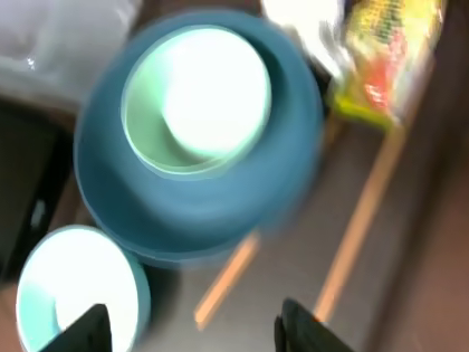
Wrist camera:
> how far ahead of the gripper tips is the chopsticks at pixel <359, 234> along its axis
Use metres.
Approximately 0.157 m.
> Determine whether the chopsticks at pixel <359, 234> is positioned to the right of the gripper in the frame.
Yep.
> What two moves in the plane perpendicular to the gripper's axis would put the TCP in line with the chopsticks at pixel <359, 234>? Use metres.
Right 0.123 m and down 0.060 m.
